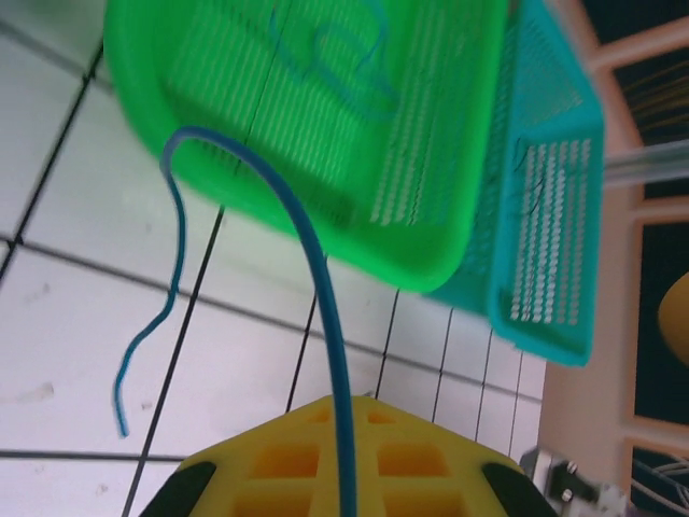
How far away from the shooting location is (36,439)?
21.7 centimetres

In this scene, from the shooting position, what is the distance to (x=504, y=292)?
1.842 ft

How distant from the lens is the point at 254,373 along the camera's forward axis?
0.31 m

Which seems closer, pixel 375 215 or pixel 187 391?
pixel 187 391

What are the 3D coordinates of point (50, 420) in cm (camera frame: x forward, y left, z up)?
(22.1, 15.4, -8.4)

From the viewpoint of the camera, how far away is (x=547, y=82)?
52.4 centimetres

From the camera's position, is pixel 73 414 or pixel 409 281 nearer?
pixel 73 414

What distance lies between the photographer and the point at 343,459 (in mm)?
64

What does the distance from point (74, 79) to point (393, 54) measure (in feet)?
0.92

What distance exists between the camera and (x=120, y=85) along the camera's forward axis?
0.16 m

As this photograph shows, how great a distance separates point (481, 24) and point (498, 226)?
185 mm

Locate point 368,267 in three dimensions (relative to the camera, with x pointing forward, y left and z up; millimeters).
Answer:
(258, -16, -4)

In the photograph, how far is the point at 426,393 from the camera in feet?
1.48

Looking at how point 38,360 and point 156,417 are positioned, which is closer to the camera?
point 38,360

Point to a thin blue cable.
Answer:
[323, 312]

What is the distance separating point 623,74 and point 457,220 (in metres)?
0.44

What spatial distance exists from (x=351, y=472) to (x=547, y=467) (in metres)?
0.28

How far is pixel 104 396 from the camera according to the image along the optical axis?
24.0 centimetres
